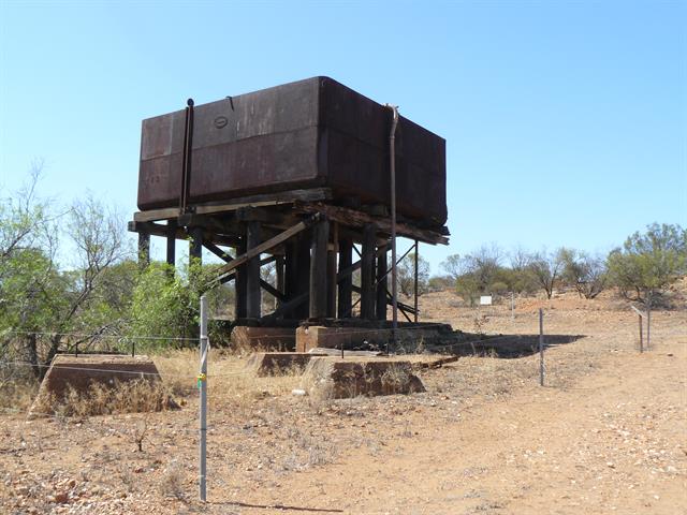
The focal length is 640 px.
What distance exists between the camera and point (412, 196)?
19.5 meters

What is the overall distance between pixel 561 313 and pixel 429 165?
603 inches

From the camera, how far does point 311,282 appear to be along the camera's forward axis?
16250mm

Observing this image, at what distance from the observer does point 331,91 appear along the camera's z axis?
16344 mm

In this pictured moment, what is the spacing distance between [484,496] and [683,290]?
3926 cm

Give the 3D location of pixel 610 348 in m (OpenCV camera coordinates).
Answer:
(7.28, 2.48, 17.55)

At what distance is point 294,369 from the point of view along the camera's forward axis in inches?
465

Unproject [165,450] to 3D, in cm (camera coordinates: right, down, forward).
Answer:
(-178, 193, 644)

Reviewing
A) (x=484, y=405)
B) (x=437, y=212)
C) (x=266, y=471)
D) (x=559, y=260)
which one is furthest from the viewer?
(x=559, y=260)

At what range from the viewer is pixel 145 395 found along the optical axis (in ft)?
27.5

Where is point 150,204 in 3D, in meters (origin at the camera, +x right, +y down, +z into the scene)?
(-5.82, -1.61, 19.42)

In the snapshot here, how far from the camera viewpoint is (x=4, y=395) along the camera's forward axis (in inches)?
358

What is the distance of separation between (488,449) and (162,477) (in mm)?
3378

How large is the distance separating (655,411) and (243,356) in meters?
9.18

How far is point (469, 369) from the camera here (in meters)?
12.5

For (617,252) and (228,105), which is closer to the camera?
(228,105)

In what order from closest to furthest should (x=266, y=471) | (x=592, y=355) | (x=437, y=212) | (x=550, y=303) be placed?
1. (x=266, y=471)
2. (x=592, y=355)
3. (x=437, y=212)
4. (x=550, y=303)

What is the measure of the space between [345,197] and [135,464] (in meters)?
12.1

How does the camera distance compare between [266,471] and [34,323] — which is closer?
[266,471]

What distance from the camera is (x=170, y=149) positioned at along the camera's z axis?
747 inches

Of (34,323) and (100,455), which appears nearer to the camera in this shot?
(100,455)

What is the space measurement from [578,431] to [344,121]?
437 inches

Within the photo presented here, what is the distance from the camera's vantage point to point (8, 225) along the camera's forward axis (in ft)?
36.4
